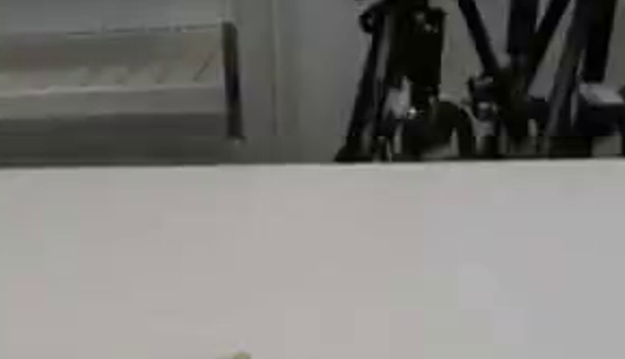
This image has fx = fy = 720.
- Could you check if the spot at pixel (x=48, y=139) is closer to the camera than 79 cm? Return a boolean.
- False
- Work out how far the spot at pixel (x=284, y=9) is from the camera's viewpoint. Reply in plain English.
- The spot at pixel (x=284, y=9) has a depth from the camera of 144.8 cm.
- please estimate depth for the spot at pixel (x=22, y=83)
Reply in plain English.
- The spot at pixel (x=22, y=83) lies at roughly 106.0 cm from the camera.
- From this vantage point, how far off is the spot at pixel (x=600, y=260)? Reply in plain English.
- The range from the camera to the spot at pixel (x=600, y=260) is 40.6 cm.
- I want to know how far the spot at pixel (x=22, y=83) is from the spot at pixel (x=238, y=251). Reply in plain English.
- The Euclidean distance from the spot at pixel (x=22, y=83) to the spot at pixel (x=238, y=251) measures 77.7 cm.
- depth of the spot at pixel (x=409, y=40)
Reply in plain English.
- The image puts the spot at pixel (x=409, y=40) at a depth of 96.8 cm.
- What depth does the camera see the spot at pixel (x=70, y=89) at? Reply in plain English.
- The spot at pixel (x=70, y=89) appears at a camera distance of 99.4 cm.
